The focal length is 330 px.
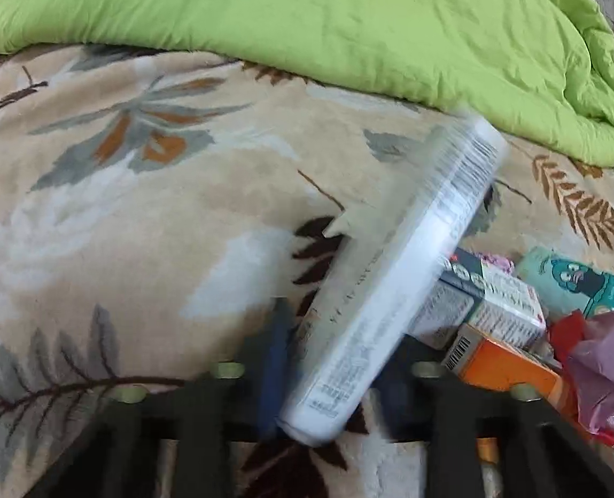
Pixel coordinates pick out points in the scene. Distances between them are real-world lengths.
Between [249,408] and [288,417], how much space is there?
19 millimetres

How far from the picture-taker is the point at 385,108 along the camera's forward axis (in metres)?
0.290

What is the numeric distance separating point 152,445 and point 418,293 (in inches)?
3.17

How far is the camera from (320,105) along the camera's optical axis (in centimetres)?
26.2

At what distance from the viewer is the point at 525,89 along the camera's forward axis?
33.1cm

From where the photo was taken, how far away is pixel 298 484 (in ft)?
0.328

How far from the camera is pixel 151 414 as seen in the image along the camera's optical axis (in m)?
0.065

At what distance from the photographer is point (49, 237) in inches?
5.24

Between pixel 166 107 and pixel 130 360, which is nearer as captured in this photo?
pixel 130 360

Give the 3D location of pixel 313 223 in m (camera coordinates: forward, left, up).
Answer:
(0.175, -0.004, 0.014)

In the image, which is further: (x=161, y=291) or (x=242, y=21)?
(x=242, y=21)

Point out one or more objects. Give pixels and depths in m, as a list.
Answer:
- blurred white box (394, 289): 0.086 m

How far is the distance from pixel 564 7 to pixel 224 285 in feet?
2.389

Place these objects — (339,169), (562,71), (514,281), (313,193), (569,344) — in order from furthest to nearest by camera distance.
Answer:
1. (562,71)
2. (339,169)
3. (313,193)
4. (514,281)
5. (569,344)

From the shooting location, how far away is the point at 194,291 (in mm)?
124

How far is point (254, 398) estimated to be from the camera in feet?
0.244

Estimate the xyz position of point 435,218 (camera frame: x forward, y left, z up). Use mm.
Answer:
(85, -35, 8)

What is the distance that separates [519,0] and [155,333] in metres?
0.606
